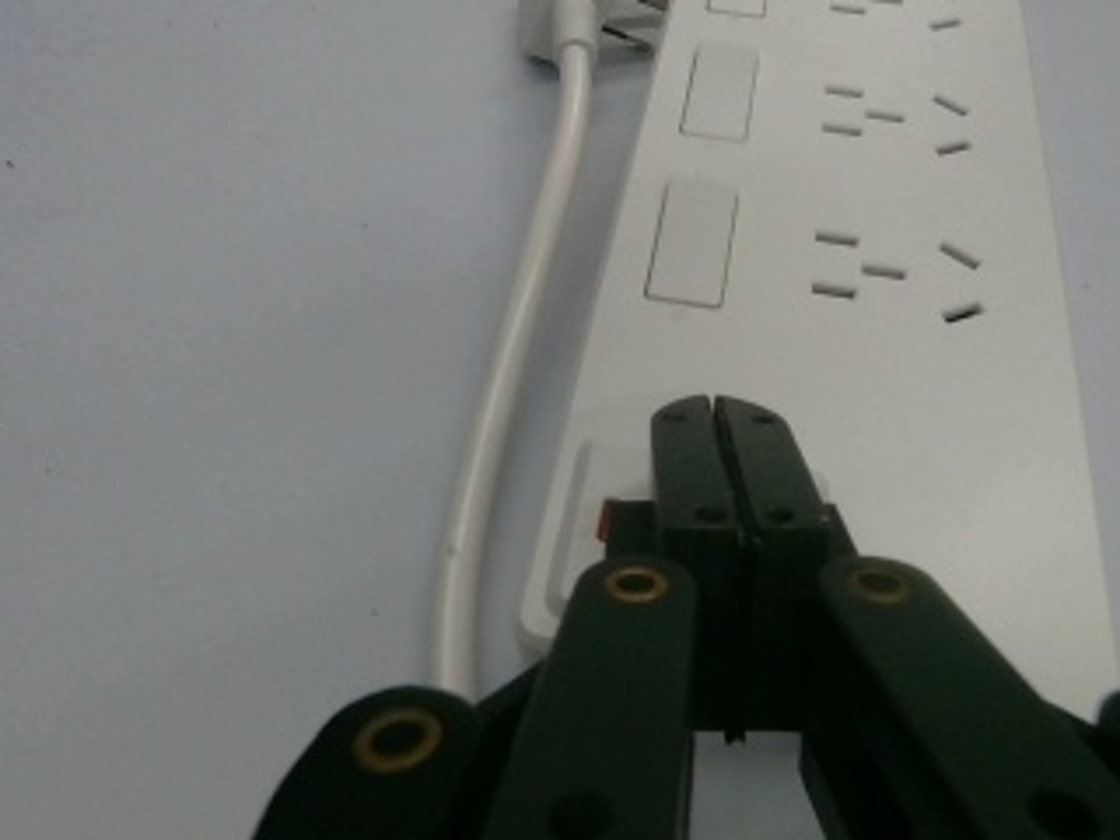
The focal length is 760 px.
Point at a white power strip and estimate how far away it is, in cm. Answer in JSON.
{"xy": [831, 271], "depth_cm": 14.1}
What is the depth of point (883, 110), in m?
0.16
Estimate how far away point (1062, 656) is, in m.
0.09
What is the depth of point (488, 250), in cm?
17.2
